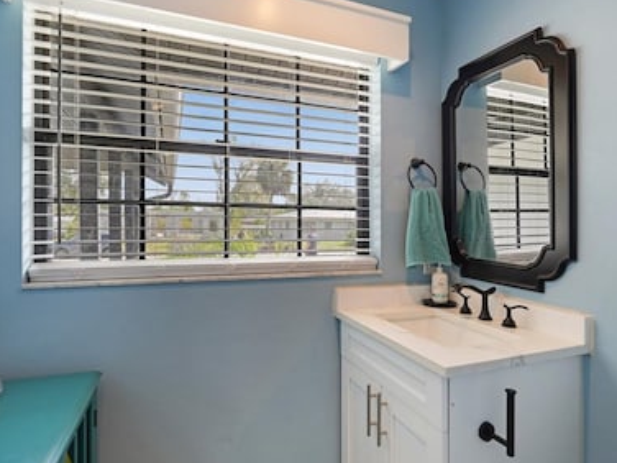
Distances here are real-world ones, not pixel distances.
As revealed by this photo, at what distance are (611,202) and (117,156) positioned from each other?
1651mm

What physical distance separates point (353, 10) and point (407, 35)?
27 cm

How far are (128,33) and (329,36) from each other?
76 centimetres

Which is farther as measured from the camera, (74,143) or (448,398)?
(74,143)

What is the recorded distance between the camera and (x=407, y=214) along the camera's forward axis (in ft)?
5.44

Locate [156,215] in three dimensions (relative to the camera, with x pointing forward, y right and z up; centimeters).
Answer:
(137, -58, 6)

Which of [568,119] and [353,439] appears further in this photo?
[353,439]

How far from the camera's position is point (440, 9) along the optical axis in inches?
67.8

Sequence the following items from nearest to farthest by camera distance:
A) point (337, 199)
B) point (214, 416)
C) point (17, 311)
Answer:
point (17, 311), point (214, 416), point (337, 199)

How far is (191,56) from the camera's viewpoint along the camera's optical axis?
136 cm

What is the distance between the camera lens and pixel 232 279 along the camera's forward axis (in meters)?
1.39

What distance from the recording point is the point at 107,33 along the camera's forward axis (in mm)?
1298

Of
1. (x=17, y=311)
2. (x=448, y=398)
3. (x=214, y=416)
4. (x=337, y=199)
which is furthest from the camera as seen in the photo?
(x=337, y=199)

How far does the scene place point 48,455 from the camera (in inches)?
30.7

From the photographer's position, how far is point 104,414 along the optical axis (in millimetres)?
1259

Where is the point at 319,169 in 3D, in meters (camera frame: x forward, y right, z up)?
(1.60, 0.05, 0.28)

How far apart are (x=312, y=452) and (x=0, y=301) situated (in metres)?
1.28

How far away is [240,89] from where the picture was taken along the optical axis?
4.78 ft

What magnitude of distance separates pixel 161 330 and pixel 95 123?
0.78 m

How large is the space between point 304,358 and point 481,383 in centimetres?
71

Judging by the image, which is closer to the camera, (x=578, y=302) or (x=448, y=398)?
(x=448, y=398)

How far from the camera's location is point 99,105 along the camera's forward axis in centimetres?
129

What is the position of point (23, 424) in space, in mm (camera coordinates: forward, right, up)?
(906, -708, -478)
